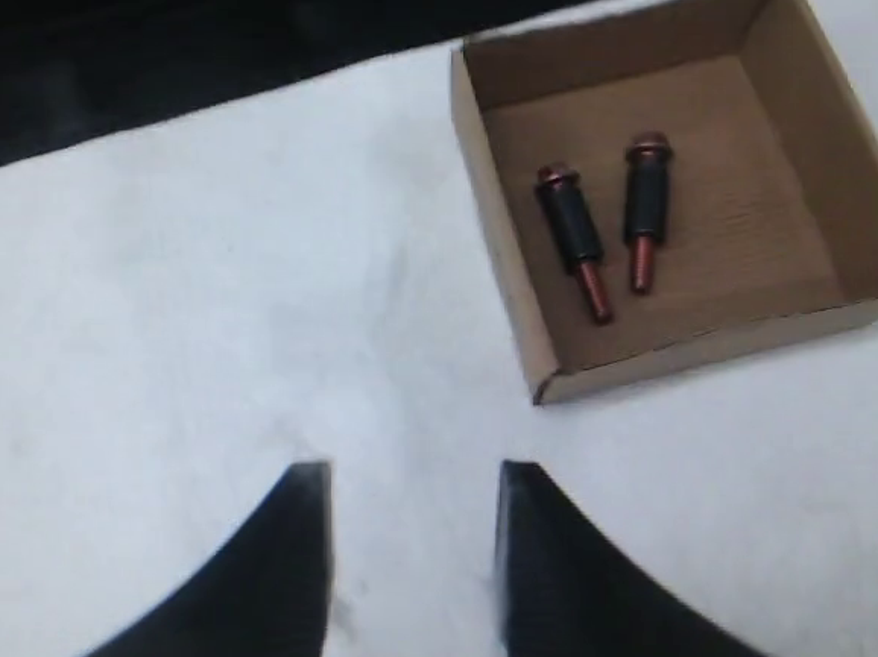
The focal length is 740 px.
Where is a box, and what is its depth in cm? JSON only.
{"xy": [494, 201], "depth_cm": 30.1}
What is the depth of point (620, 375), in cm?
29.5
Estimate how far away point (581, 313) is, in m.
0.323
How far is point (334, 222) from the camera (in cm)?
34.8
